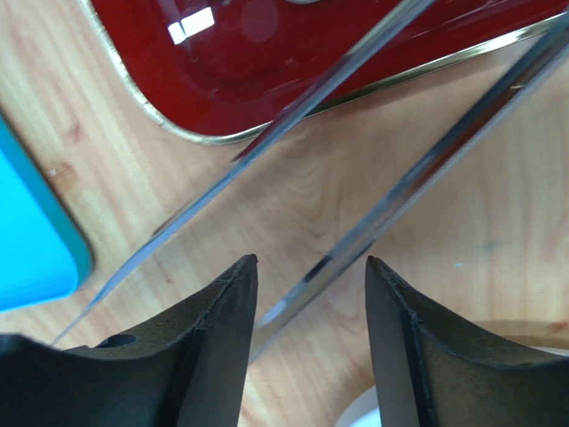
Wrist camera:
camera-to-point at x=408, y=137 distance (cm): 13.1
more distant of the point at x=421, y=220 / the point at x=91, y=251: point at x=91, y=251
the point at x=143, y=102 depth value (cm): 13.5
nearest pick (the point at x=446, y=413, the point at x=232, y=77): point at x=446, y=413
